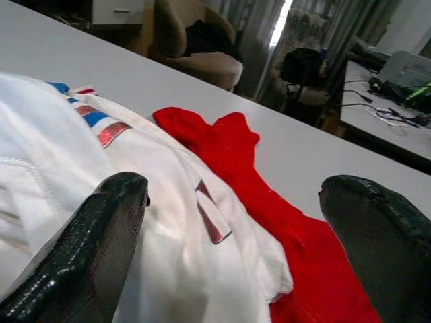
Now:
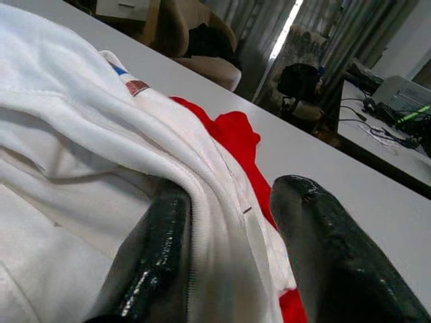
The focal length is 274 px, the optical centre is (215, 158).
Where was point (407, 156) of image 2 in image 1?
[417, 135]
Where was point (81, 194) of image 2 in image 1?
hidden
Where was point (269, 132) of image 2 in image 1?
[269, 130]
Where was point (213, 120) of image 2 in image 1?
[211, 124]
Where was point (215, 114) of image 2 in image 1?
[213, 119]
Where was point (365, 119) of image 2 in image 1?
[371, 101]
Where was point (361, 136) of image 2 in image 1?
[367, 120]
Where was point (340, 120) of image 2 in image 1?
[344, 105]
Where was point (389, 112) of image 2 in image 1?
[397, 89]
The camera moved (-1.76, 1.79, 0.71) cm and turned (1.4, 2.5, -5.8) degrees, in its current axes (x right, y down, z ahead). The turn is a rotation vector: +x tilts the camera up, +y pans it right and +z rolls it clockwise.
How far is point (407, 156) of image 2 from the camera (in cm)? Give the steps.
Match in image 1: (417, 135)
Lens distortion: small
With the camera's turn undone = (417, 135) rotated by (-1.4, -2.5, 5.8) degrees = (400, 162)
Shift in x = 400 - 407 = -7 px, too small to triangulate
Depth ≈ 83.3 cm
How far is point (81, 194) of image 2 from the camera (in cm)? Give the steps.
Match in image 1: hidden, so can't triangulate
Depth ≈ 10.7 cm
